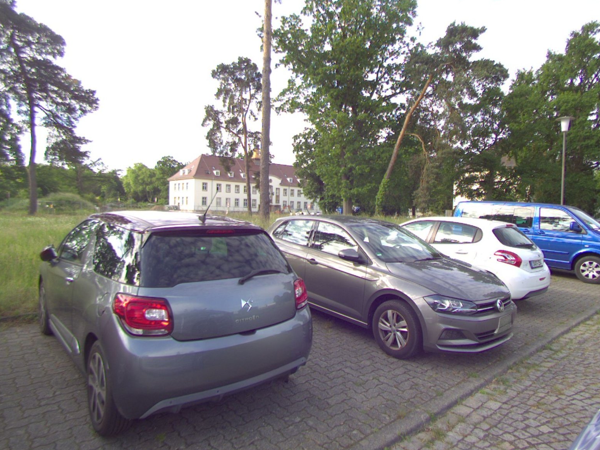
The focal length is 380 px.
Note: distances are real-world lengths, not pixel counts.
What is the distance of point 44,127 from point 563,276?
4657 cm

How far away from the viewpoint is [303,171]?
6817cm

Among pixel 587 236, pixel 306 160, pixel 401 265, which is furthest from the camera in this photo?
pixel 306 160

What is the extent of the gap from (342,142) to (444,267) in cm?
3782

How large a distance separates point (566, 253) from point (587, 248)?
0.45 meters

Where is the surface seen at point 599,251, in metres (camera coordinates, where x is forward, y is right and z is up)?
(9.69, 7.61, -0.66)

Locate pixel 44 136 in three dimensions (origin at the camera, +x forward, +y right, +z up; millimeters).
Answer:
(40150, -26539, 8881)

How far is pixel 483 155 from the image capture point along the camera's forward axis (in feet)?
140

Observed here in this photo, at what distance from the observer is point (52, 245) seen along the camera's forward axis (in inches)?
159

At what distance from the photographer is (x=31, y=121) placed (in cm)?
3537

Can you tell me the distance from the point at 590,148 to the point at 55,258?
57.3 meters

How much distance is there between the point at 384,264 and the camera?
14.6 ft

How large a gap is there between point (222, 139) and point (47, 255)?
51136 millimetres

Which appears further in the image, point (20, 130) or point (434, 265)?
point (20, 130)

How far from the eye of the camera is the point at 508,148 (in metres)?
47.3

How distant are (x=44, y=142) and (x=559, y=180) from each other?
57.2 m

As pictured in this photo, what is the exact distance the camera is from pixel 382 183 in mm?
40381

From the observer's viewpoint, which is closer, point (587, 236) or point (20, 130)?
point (587, 236)

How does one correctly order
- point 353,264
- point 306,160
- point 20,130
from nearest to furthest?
point 353,264
point 20,130
point 306,160

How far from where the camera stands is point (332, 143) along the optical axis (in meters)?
42.8

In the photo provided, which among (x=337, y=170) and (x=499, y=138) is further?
(x=499, y=138)

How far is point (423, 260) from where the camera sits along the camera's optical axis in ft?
15.1

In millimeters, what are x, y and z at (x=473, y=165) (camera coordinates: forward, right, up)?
(48419, 22064, 7250)
